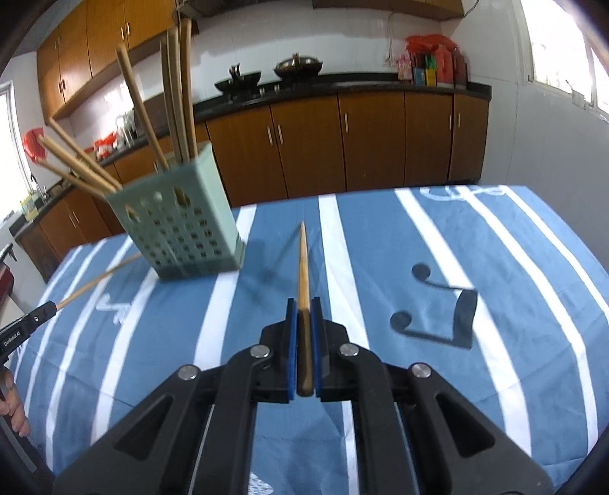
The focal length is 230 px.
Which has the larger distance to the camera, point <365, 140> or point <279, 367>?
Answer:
Point <365, 140> lies farther out.
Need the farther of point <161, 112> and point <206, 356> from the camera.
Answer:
Point <161, 112> sits farther back.
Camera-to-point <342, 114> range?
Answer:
116.5 centimetres, roughly.
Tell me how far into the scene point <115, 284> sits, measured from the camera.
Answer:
Looks like 29.0 centimetres.
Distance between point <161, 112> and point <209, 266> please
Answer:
roughly 190.1 centimetres
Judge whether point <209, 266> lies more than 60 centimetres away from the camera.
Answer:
no
